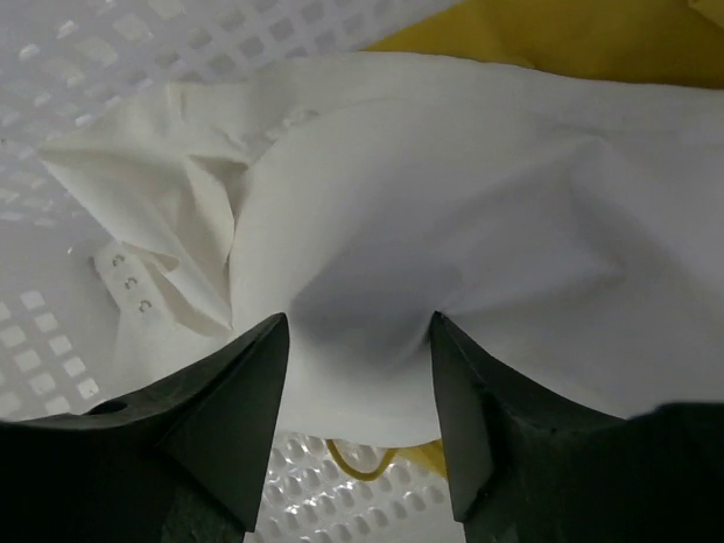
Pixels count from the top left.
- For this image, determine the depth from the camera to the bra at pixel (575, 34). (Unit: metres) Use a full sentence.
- The range from the camera to the bra at pixel (575, 34) is 0.149 m.
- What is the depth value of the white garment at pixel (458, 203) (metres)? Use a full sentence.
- The camera depth at the white garment at pixel (458, 203) is 0.155 m.
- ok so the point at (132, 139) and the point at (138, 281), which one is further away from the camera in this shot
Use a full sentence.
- In this photo, of the point at (132, 139) and the point at (138, 281), the more distant one is the point at (138, 281).
